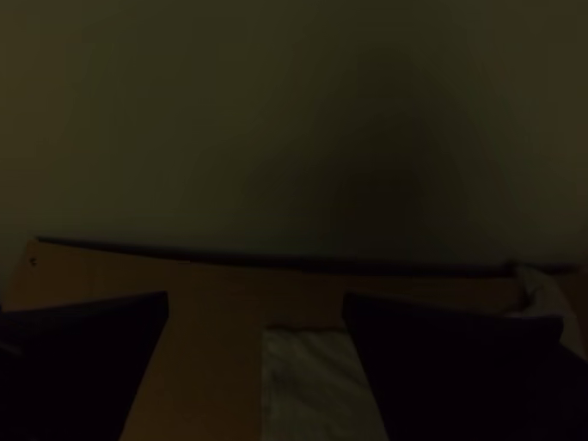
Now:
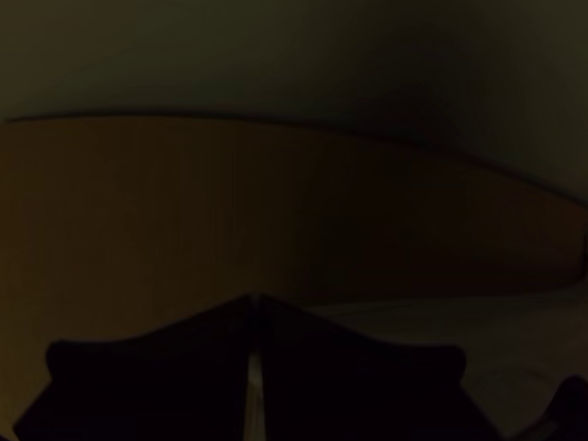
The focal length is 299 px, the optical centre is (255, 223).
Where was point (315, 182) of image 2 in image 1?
[288, 310]
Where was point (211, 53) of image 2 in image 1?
[211, 216]
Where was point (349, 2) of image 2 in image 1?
[312, 180]
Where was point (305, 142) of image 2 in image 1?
[281, 278]
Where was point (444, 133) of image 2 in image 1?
[391, 254]
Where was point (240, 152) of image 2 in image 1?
[234, 289]
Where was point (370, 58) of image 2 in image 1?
[328, 215]
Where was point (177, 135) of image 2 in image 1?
[187, 274]
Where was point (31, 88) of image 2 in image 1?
[63, 219]
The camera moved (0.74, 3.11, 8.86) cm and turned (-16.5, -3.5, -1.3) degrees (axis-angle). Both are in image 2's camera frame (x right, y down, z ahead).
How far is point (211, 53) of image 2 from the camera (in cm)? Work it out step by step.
Match in image 1: (211, 216)
Lens distortion: too large to triangulate
Estimated depth ≈ 18.1 cm
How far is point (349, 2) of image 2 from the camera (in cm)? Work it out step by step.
Match in image 1: (312, 180)
Lens distortion: too large to triangulate
Estimated depth ≈ 13.7 cm
